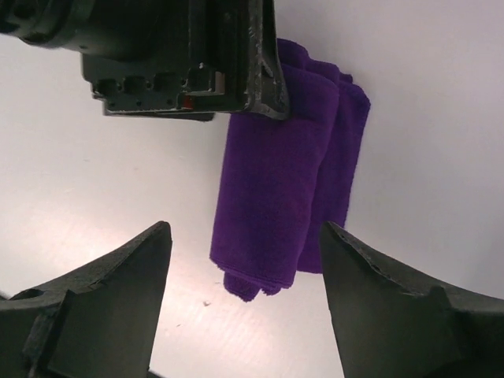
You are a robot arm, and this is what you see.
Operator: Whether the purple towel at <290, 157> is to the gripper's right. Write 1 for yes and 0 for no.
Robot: 1
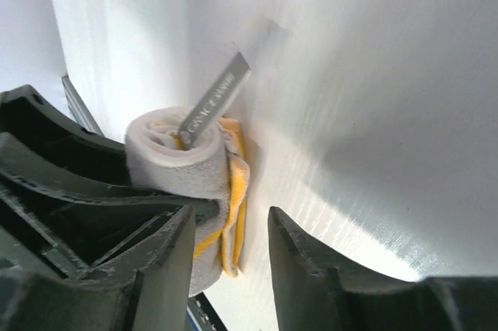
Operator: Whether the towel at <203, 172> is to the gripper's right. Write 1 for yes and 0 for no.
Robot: 0
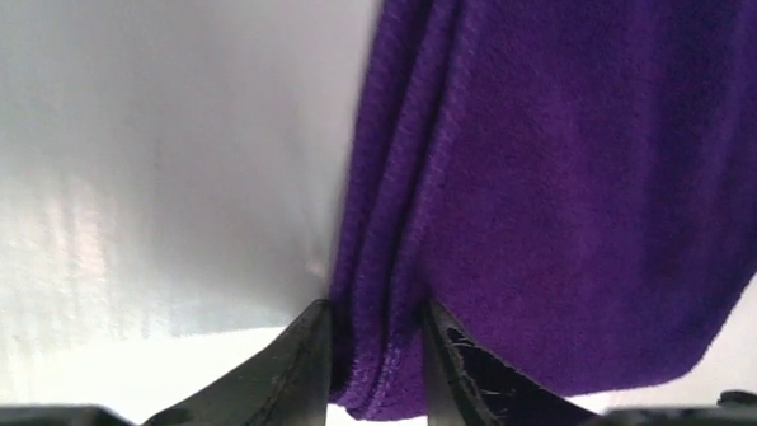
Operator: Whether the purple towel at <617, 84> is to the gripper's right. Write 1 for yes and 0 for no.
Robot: 1
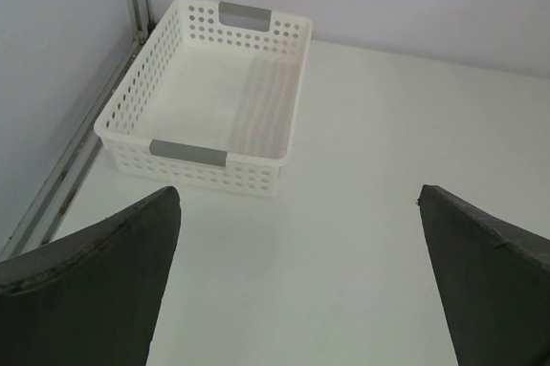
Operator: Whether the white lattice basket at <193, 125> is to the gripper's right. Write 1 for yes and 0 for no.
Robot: 0
